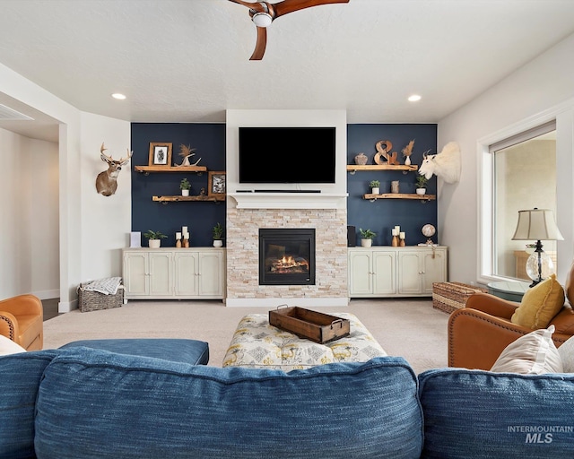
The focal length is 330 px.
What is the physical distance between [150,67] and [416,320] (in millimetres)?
4007

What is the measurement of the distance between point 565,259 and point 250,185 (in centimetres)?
360

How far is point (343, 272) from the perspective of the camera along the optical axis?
4750mm

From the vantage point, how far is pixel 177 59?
3.25 meters

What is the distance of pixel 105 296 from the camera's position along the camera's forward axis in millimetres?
4527

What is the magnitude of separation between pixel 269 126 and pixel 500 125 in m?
2.83

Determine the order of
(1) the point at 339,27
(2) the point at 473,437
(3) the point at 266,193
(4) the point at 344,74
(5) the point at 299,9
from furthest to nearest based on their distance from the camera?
(3) the point at 266,193 → (4) the point at 344,74 → (1) the point at 339,27 → (5) the point at 299,9 → (2) the point at 473,437

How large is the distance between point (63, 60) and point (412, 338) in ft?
14.3

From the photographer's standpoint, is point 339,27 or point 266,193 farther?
point 266,193

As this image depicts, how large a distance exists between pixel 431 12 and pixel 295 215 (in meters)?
2.83

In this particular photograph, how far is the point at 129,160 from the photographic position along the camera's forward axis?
5035 mm

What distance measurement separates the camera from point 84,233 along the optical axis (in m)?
4.75

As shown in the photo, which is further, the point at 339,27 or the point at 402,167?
the point at 402,167

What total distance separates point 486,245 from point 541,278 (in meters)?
1.39

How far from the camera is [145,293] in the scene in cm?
487

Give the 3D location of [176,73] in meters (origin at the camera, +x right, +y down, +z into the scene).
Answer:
(-1.18, -1.66, 3.56)

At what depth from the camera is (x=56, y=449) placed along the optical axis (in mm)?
544

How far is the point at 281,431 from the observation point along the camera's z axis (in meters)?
0.52

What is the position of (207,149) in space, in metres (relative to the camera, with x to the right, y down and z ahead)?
(-1.26, -1.27, 5.31)

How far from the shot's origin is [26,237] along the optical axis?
204 inches

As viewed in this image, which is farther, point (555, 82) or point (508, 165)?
point (508, 165)

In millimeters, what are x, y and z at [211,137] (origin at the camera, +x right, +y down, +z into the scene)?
(-1203, -1459, 5309)

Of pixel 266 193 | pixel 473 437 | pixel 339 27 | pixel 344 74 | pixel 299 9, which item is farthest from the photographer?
pixel 266 193
